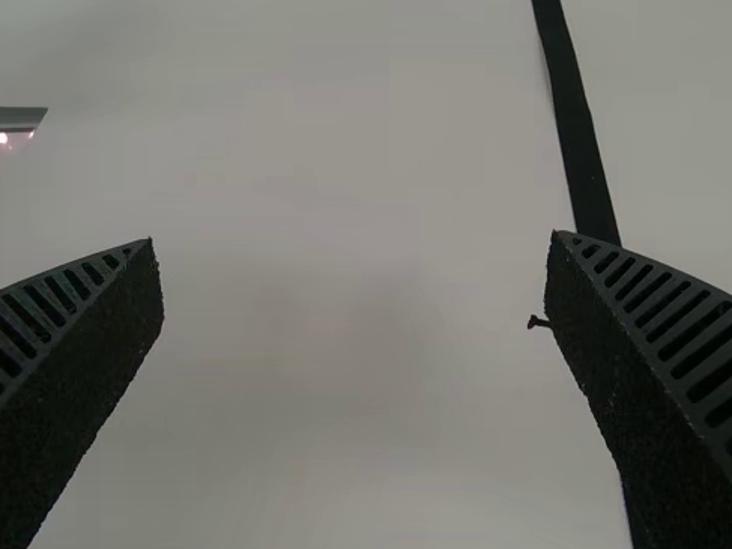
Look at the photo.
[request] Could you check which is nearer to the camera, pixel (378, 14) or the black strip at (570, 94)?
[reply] the black strip at (570, 94)
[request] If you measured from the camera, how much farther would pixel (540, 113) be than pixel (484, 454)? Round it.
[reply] ~13 centimeters
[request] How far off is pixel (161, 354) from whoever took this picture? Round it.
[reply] ~30 centimeters
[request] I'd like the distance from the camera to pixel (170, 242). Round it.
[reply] ~34 centimeters
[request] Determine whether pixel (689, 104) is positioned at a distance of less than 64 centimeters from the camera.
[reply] yes
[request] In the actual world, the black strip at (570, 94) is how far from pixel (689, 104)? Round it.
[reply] ~8 centimeters
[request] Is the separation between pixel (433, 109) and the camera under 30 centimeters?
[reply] no
